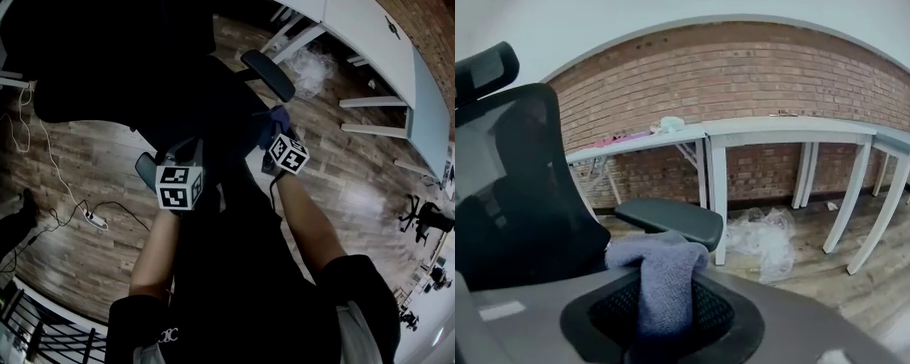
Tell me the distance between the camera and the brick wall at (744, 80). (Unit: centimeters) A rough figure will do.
90 cm

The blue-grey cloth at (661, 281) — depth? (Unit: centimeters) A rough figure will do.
7 cm

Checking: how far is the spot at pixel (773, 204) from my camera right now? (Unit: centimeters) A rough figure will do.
124 cm

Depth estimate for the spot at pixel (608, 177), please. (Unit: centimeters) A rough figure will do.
113 cm

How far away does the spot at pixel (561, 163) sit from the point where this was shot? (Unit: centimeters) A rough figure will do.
33 cm

